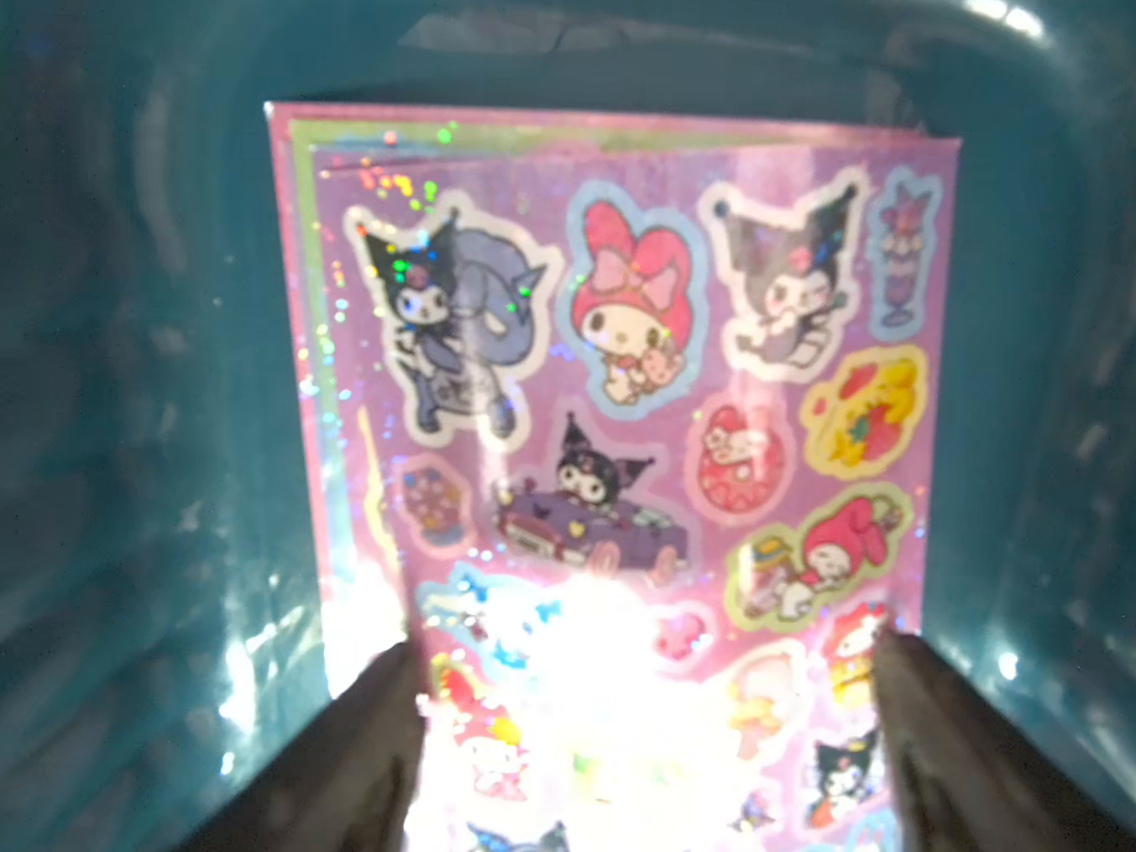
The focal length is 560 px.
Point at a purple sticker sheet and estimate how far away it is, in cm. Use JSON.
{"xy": [618, 360], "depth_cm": 7.4}
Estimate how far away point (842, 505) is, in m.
0.09
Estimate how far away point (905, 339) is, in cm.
8.0
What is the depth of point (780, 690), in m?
0.09
